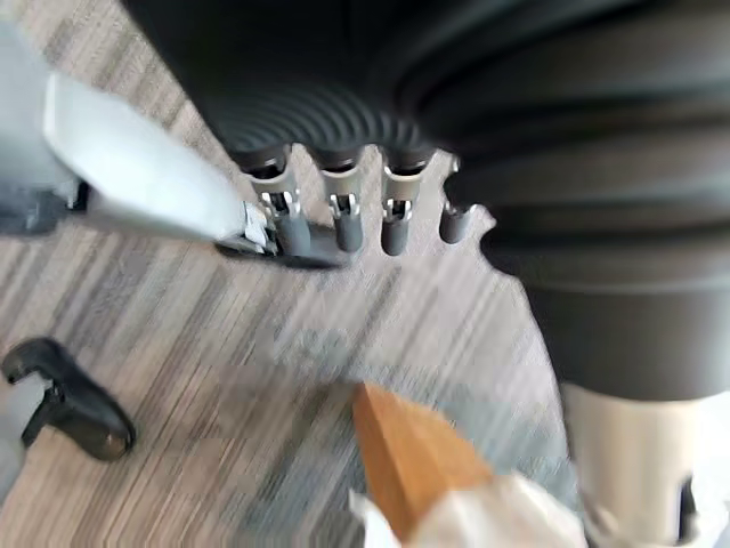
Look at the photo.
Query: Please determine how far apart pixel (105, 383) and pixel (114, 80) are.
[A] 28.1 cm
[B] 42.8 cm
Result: B
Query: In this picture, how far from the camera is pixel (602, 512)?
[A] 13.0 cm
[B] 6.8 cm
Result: B
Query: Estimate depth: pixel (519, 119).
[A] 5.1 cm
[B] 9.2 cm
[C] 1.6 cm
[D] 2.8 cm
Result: A
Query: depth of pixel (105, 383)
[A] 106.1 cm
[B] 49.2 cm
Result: B
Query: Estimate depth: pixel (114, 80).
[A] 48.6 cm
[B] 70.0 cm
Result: A
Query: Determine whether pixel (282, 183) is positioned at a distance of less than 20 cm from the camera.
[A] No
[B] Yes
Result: B
